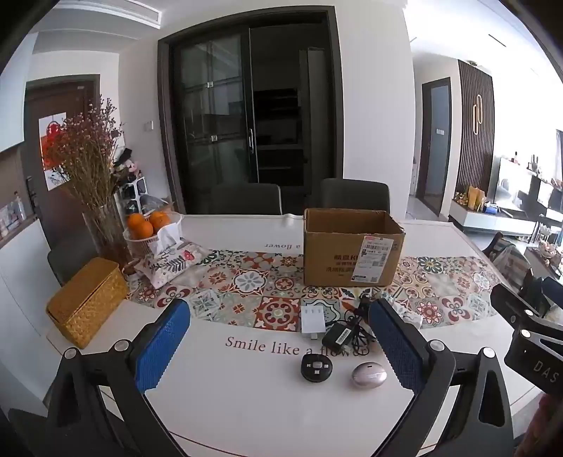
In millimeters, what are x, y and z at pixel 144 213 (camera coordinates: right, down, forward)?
(-1319, -250, 1822)

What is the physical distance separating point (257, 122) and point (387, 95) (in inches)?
44.96

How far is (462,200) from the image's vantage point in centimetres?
198.1

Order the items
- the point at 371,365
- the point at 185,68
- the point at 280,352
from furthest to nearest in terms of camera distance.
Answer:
the point at 185,68
the point at 280,352
the point at 371,365

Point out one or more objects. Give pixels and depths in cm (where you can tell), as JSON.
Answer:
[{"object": "yellow woven basket", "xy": [84, 298]}, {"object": "floral tissue pouch", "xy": [172, 260], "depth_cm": 57.2}, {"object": "white desk", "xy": [246, 404], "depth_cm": 28.0}, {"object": "open brown cardboard box", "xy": [352, 253], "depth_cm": 47.0}, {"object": "white flat adapter", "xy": [312, 318], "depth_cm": 42.8}]

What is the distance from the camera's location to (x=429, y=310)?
415mm

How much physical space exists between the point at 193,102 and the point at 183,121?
0.673ft

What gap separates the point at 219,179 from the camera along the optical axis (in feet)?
6.31

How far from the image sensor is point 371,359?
338mm

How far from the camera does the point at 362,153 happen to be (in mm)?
1495

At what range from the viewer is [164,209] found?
1849 millimetres

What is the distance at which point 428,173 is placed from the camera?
10.115 ft

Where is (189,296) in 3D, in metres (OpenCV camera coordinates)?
(-0.235, 0.150, 0.521)

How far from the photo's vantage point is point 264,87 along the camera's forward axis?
154.0cm

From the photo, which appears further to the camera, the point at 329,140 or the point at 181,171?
the point at 181,171

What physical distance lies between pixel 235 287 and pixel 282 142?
1.64 m

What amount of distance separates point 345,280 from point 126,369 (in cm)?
51.0

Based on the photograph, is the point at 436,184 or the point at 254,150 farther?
the point at 436,184
